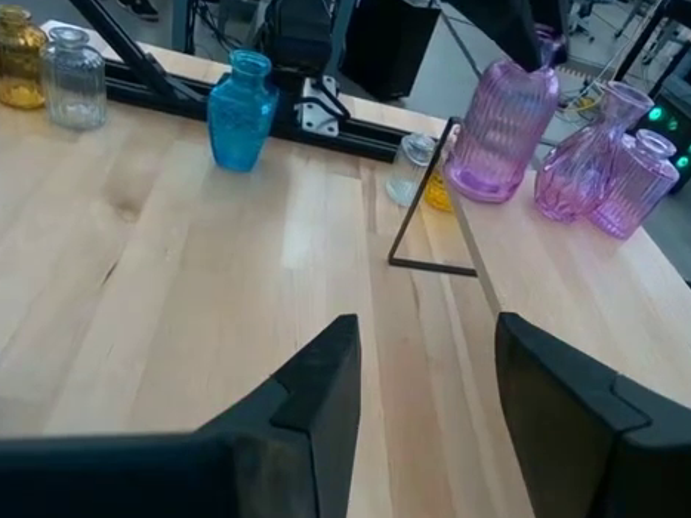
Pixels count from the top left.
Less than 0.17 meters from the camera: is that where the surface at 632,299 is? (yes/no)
no

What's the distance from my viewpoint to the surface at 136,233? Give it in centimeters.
Maybe 46.9 centimeters.

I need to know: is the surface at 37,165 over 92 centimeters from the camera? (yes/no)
no

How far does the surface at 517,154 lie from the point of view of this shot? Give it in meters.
About 0.353 meters from the camera.

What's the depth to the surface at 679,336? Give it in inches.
It's about 13.1 inches away.

